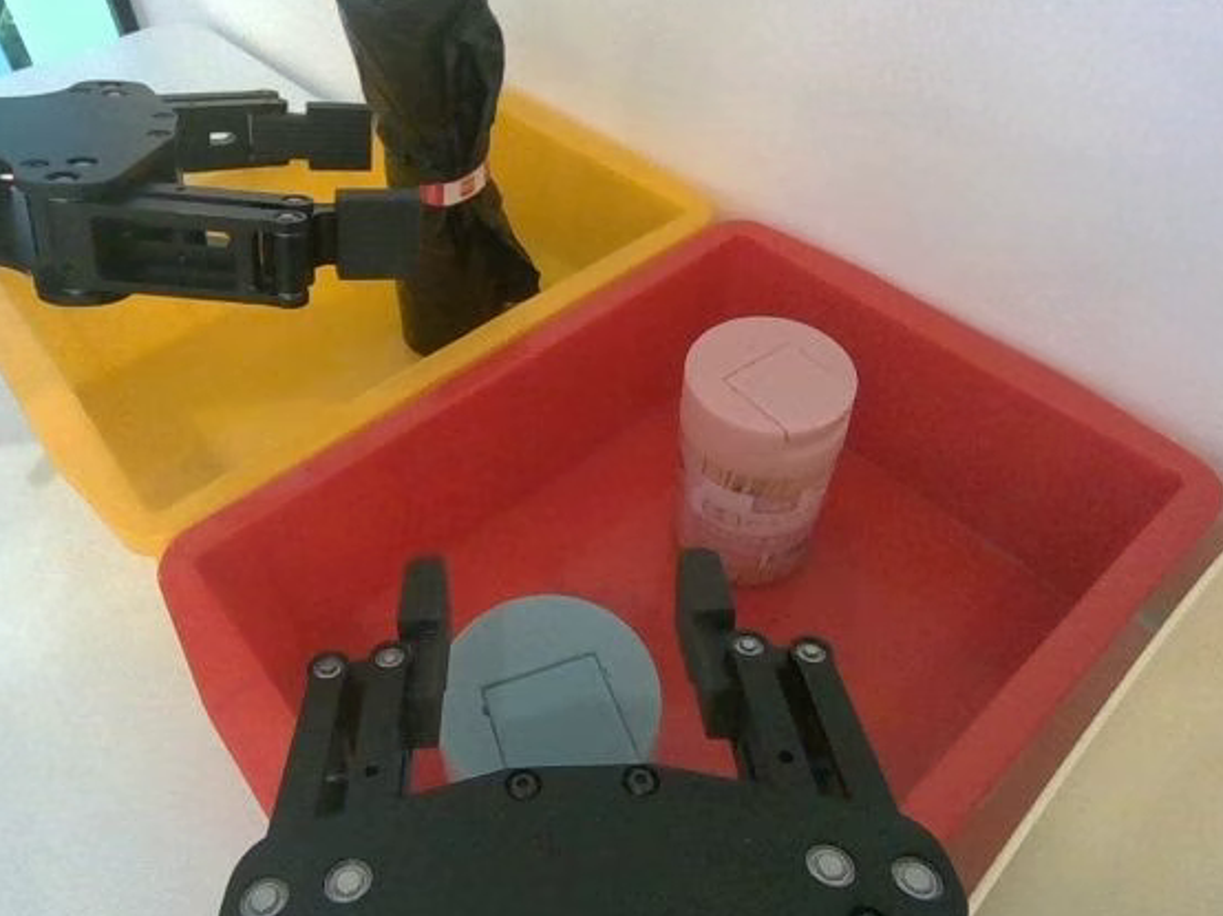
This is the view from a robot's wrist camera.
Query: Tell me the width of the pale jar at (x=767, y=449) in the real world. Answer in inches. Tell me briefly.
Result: The pale jar at (x=767, y=449) is approximately 1.8 inches in width.
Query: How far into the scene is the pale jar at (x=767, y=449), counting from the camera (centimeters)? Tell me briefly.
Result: The estimated depth of the pale jar at (x=767, y=449) from the camera is 24.0 centimeters.
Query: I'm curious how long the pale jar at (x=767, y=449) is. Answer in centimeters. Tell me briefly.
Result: Physically, the pale jar at (x=767, y=449) is about 8.6 centimeters in length.
